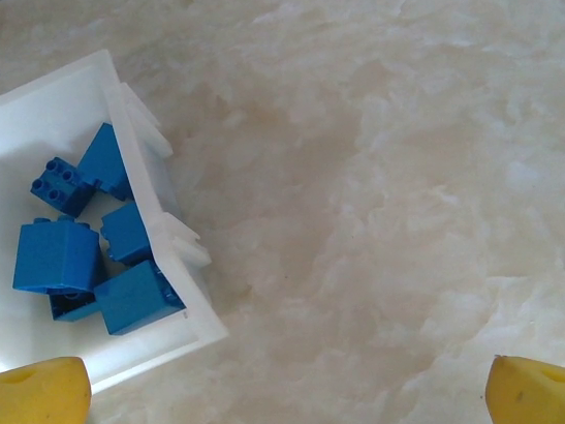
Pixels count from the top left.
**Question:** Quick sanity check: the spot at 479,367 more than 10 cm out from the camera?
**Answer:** Yes.

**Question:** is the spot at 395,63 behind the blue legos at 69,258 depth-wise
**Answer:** Yes.

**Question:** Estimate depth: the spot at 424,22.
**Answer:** Maybe 31.0 cm.

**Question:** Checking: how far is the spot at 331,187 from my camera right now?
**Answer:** About 28.0 cm from the camera.

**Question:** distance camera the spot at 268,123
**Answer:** The depth is 30.4 cm.

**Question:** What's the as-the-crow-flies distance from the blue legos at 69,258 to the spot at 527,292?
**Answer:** Approximately 27.1 cm.

